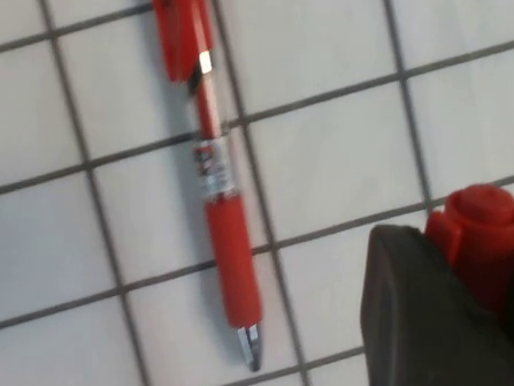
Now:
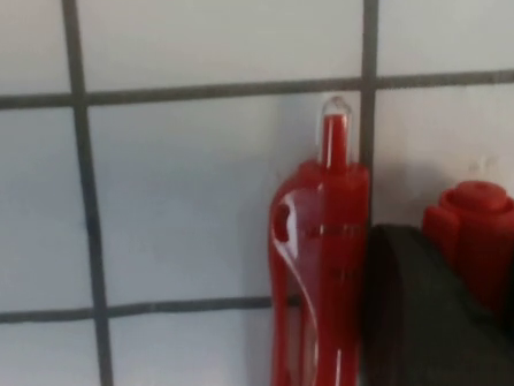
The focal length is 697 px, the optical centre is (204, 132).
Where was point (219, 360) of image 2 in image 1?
[139, 71]
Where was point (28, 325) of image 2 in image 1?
[11, 74]
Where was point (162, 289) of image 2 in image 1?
[91, 30]
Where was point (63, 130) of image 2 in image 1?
out of view
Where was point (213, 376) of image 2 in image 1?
[138, 83]
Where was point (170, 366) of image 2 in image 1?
[109, 83]
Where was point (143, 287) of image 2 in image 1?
[78, 31]
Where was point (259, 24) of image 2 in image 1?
out of view
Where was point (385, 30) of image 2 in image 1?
out of view
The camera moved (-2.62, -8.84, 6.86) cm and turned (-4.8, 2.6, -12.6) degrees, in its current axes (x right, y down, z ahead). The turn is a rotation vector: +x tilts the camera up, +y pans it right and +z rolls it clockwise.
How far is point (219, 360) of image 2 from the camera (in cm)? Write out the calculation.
Same point in image 1: (139, 71)
Lens distortion: small
Without the rotation = (139, 71) rotated by (4.8, -2.6, 12.6) degrees = (128, -5)
Disparity in y = -5 − 360 = -365 px
Pixels from centre = -5 − 132 = -137 px
Depth = (focal length × move down − pixels from centre × move ahead) / disparity = (697 × (-8.84) − (-137) × 6.86) / (-365) = (-6161.48 − (-939.82)) / (-365) = -5221.66 / (-365) = 14.3 cm
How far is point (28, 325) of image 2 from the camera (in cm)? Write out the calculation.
Same point in image 1: (11, 74)
Lens distortion: small
Without the rotation = (11, 74) rotated by (4.8, -2.6, 12.6) degrees = (-2, -32)
Disparity in y = -32 − 325 = -357 px
Pixels from centre = -32 − 132 = -164 px
Depth = (focal length × move down − pixels from centre × move ahead) / disparity = (697 × (-8.84) − (-164) × 6.86) / (-357) = (-6161.48 − (-1125.04)) / (-357) = -5036.44 / (-357) = 14.1 cm
